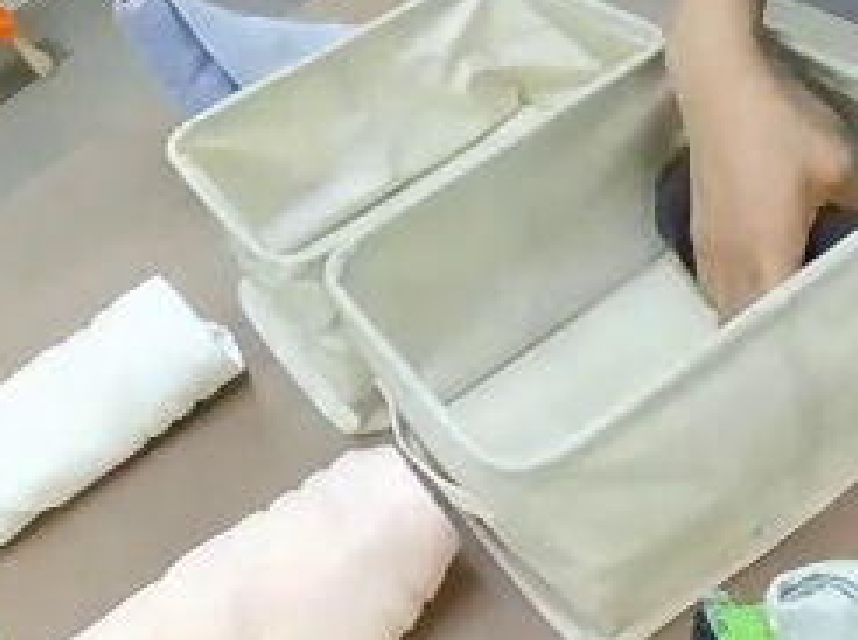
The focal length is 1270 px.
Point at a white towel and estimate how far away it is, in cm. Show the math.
Pixel: (110, 389)
Edge pixels: (38, 359), (114, 467)
Apparent size = √((114 − 38)² + (467 − 359)²) = 132 px
True size ≈ 8.8 cm
Distance = focal length × true size ÷ apparent size = 1270 × 8.8 ÷ 132 = 84.7 cm
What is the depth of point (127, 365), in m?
0.797
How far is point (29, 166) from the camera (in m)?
3.422
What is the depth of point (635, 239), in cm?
74.9
